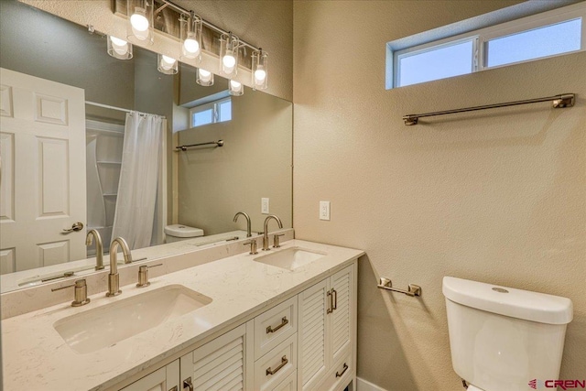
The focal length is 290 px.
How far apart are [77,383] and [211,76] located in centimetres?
141

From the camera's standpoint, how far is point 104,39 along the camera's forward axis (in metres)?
1.18

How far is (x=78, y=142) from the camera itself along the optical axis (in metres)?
1.15

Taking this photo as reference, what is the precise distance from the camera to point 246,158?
1922mm

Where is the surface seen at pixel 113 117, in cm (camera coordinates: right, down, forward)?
(-78, -34, 124)

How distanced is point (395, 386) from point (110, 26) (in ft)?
7.47

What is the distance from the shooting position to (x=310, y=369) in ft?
4.38

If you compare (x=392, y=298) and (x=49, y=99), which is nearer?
(x=49, y=99)

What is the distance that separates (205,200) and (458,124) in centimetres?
138

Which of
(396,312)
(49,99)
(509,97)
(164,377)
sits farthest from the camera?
(396,312)

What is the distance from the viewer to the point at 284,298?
1.17 metres

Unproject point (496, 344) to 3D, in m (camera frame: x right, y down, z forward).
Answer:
(0.83, 0.61, 1.18)

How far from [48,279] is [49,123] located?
0.58 metres

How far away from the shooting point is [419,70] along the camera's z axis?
5.38 feet

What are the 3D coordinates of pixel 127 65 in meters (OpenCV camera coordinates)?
(-0.72, -0.57, 1.26)

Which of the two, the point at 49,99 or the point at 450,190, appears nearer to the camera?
the point at 49,99

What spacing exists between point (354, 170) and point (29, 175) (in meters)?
1.51

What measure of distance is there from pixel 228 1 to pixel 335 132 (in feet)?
3.12

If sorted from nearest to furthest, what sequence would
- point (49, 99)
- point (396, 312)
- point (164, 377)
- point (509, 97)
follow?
point (164, 377) < point (49, 99) < point (509, 97) < point (396, 312)

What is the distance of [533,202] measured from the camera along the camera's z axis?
50.2 inches

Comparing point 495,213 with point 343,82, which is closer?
point 495,213

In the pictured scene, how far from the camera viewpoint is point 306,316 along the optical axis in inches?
51.2

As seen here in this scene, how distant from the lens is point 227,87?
5.55 feet
